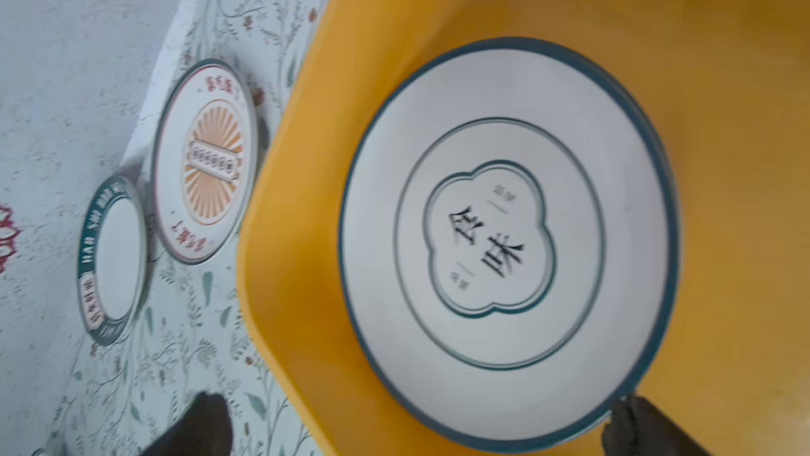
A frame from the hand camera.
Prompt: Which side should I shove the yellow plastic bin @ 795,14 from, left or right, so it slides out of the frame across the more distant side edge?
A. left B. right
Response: B.

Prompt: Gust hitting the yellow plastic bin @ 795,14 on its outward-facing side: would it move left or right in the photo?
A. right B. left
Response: B.

